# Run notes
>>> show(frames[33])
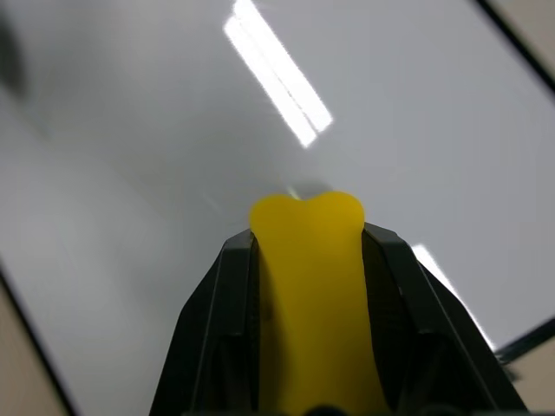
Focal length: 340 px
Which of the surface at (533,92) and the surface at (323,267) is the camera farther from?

The surface at (533,92).

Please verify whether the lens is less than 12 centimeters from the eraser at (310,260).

Yes.

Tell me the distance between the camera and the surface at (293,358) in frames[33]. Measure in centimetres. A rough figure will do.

8 centimeters.

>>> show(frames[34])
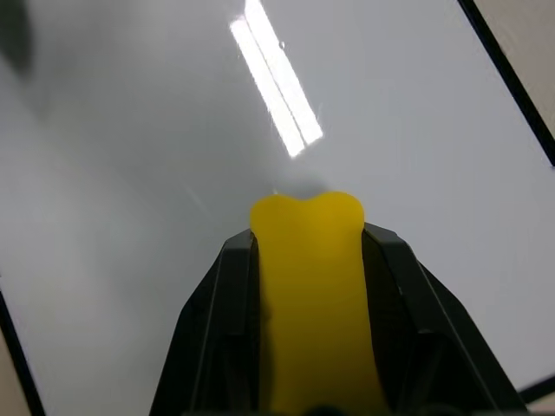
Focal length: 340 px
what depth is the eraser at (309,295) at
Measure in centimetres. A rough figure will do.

8 centimeters.

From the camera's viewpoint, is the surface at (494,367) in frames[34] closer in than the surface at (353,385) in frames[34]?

Yes.

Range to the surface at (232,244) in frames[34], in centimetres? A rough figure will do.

9 centimeters.

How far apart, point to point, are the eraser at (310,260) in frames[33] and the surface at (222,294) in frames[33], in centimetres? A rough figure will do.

3 centimeters.

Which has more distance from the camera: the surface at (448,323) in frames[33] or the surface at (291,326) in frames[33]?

The surface at (291,326) in frames[33].

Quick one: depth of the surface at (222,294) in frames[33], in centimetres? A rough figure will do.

7 centimeters.

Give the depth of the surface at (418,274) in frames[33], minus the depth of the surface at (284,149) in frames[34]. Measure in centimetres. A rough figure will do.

-5 centimeters.

